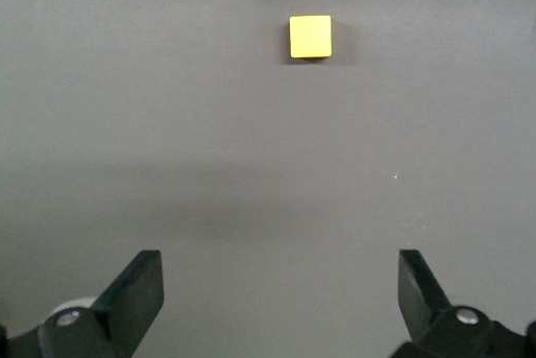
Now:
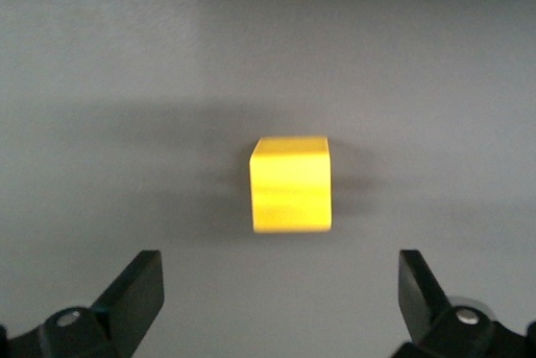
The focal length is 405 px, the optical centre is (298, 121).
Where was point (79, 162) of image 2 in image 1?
[191, 33]
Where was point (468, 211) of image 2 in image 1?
[406, 62]
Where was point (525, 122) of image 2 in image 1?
[436, 11]
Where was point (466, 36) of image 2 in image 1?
out of view
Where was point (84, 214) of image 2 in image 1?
[192, 64]
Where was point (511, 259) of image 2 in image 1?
[431, 92]
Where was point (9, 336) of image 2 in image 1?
on the gripper
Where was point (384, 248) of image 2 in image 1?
[359, 84]
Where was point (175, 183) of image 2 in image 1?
[244, 45]
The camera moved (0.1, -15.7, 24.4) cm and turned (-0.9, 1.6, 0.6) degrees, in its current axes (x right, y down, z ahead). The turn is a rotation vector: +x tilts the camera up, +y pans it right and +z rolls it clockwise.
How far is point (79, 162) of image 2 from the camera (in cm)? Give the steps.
In image 1: (191, 33)
Lens distortion: small
Corrected for the turn = (191, 33) rotated by (0.9, -1.6, -0.6) degrees = (177, 27)
Parallax in y = 27 − 162 = -135 px
Pixels from centre = 27 − 121 = -94 px
Depth = (focal length × move down − pixels from centre × move ahead) / parallax = (405 × (-15.7) − (-94) × 24.4) / (-135) = (-6358.5 − (-2293.6)) / (-135) = -4064.9 / (-135) = 30.1 cm
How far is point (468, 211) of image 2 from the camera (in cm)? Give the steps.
In image 1: (406, 62)
Lens distortion: small
Corrected for the turn = (406, 62) rotated by (0.9, -1.6, -0.6) degrees = (394, 55)
Parallax in y = 55 − 211 = -156 px
Pixels from centre = 55 − 121 = -66 px
Depth = (focal length × move down − pixels from centre × move ahead) / parallax = (405 × (-15.7) − (-66) × 24.4) / (-156) = (-6358.5 − (-1610.4)) / (-156) = -4748.1 / (-156) = 30.4 cm
